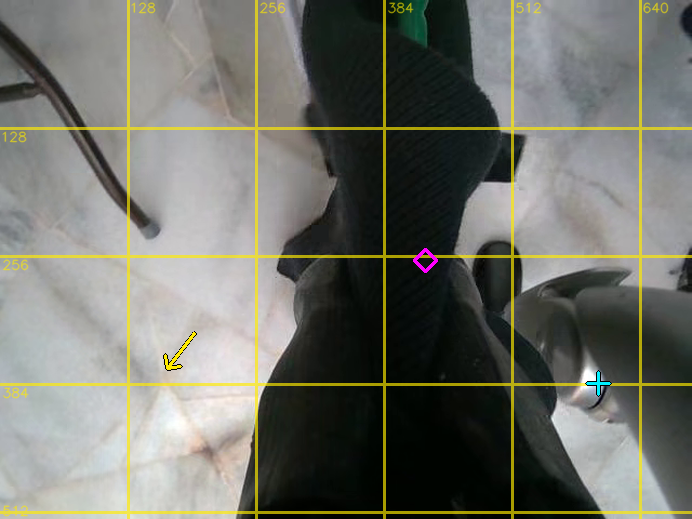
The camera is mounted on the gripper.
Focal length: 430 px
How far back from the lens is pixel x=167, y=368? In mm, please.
Roughly 680 mm.
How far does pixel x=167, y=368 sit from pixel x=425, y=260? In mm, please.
Close to 708 mm.
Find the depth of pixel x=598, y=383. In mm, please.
271 mm, roughly.
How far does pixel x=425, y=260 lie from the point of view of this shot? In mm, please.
About 60 mm from the camera.
